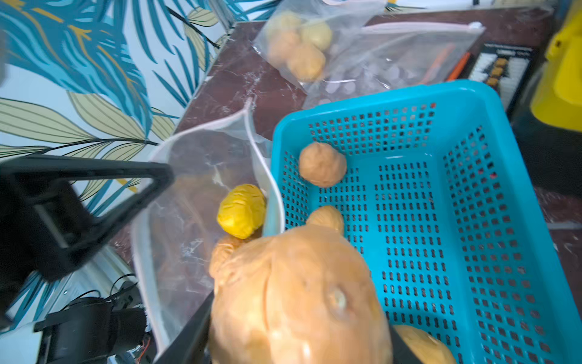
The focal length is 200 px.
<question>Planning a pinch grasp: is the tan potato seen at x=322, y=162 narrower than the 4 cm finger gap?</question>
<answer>no</answer>
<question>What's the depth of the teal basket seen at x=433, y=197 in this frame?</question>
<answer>That's 29.8 cm.</answer>
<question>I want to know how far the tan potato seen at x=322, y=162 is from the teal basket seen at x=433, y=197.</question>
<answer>About 16.9 cm apart.</answer>
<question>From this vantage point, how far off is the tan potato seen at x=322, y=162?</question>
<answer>That's 30.3 cm.</answer>
